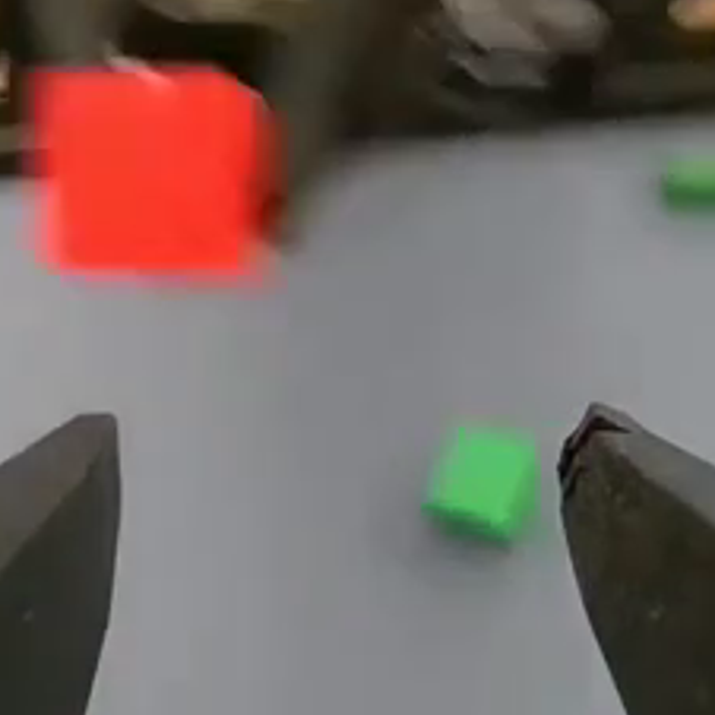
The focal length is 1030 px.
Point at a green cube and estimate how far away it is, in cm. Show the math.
Position in the image: (485, 476)
Edges: (437, 465), (533, 497)
Apparent size = √((533 − 437)² + (497 − 465)²) = 101 px
True size ≈ 3.3 cm
Depth = focal length × true size / apparent size = 1030 × 3.3 / 101 = 33.7 cm
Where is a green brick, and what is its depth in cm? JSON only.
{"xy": [713, 181], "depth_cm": 47.2}
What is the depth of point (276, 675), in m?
0.33
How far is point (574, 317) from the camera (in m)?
0.43
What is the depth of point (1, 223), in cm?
52.9
